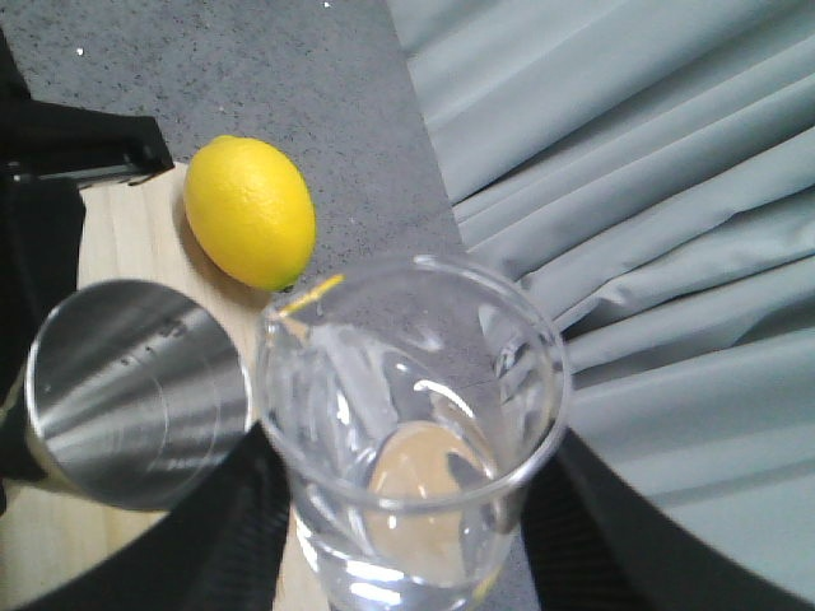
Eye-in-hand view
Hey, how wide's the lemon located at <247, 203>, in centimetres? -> 7.9
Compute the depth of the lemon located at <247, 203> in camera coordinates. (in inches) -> 12.2
